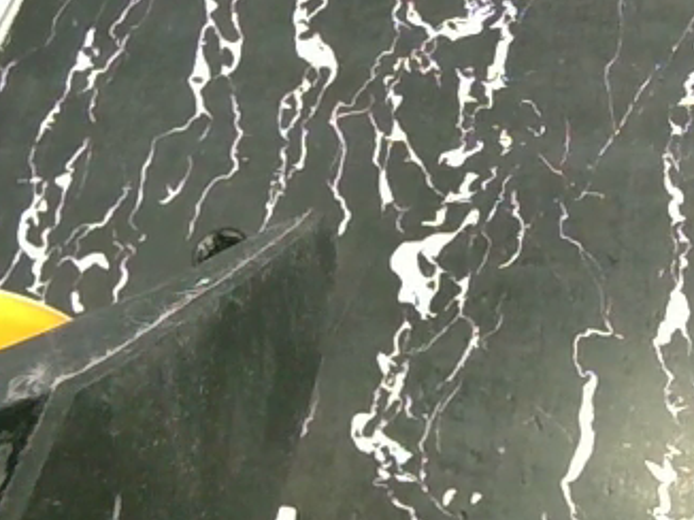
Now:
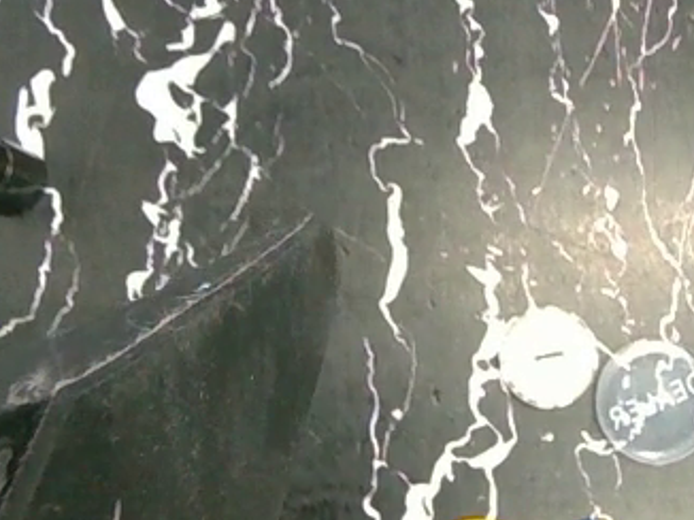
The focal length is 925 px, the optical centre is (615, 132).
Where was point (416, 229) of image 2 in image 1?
[604, 416]
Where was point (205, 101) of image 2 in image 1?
[444, 273]
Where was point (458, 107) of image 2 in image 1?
[658, 310]
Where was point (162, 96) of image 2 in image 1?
[411, 264]
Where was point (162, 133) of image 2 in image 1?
[405, 295]
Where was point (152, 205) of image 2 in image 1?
[385, 356]
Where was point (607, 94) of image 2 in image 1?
out of view
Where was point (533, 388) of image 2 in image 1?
out of view
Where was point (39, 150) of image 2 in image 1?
hidden
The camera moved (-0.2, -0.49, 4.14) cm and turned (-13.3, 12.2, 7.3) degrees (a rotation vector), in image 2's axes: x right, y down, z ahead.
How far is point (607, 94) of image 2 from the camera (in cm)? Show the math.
In image 1: out of view, so can't triangulate
Depth by eye ≈ 40.9 cm
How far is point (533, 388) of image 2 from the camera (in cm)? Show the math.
In image 1: out of view, so can't triangulate
Depth by eye ≈ 36.9 cm
